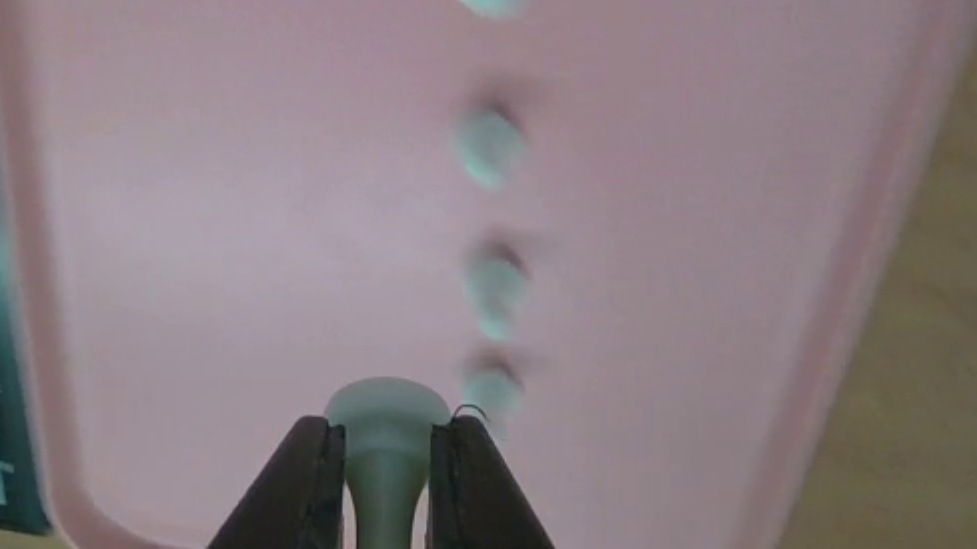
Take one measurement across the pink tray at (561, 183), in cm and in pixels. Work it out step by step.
Real size ≈ 22.4 cm
Edges: (5, 183), (911, 183)
Size in pixels = 911 − 5 = 906 px
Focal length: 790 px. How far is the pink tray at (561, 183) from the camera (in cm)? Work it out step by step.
Distance = focal length × real size ÷ size in pixels = 790 × 22.4 ÷ 906 = 19.5 cm
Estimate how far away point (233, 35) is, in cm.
19.4
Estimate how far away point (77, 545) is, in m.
0.260
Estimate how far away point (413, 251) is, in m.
0.211
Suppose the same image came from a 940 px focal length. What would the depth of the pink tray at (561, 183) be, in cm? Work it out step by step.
Distance = focal length × real size ÷ size in pixels = 940 × 22.4 ÷ 906 = 23.2 cm
